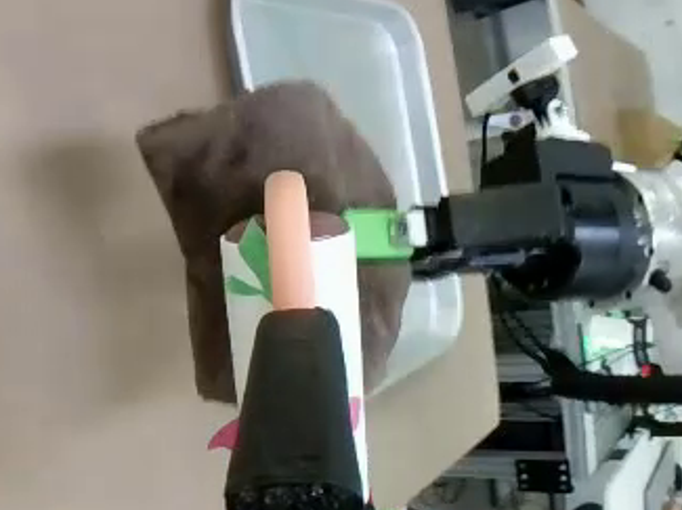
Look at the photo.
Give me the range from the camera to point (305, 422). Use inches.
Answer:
The camera is 4.4 in from point (305, 422).
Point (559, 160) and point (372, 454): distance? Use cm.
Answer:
Approximately 38.1 cm.
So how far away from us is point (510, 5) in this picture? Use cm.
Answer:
370.2 cm, roughly.
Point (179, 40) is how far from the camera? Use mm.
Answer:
Depth: 535 mm.
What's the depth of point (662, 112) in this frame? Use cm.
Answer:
Roughly 356.2 cm.
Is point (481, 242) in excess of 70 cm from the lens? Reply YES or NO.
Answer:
NO
